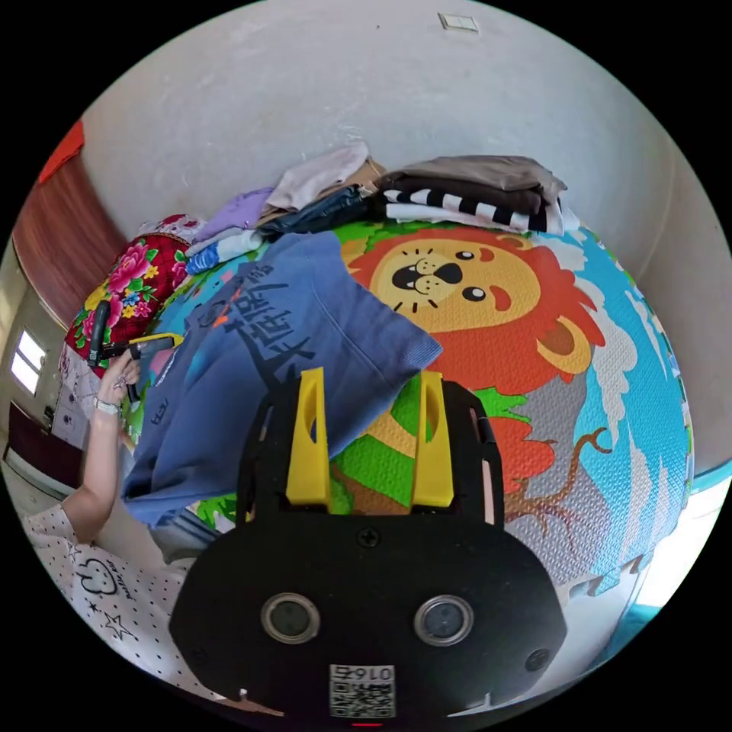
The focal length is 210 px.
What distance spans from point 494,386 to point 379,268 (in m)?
0.237

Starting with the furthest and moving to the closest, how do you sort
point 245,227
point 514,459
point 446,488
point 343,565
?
point 245,227
point 514,459
point 446,488
point 343,565

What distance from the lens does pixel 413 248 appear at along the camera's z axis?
31.7 cm

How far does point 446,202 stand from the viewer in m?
0.300

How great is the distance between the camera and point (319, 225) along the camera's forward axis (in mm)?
428

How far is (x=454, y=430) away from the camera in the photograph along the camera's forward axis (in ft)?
0.257

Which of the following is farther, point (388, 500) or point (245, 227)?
point (245, 227)

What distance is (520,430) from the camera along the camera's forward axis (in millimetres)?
148

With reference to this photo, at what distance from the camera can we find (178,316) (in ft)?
1.493

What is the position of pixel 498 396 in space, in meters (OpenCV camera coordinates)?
(0.116, 0.021, 0.167)

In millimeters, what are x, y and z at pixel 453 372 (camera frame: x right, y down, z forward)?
(81, -1, 191)

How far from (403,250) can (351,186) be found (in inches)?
8.57

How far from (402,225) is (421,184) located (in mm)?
94

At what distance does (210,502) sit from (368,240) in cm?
48.3

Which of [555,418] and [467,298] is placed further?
[467,298]

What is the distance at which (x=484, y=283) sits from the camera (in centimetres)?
23.8

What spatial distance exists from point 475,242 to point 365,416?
0.334 metres

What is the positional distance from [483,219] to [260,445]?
1.473 feet

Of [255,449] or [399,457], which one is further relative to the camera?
[399,457]

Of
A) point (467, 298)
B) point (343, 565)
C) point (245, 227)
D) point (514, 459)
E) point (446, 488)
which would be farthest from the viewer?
point (245, 227)

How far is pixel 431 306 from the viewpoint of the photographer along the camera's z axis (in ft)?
0.779

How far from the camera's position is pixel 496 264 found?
252 mm

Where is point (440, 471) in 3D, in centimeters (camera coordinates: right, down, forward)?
(2.5, 3.3, 6.5)
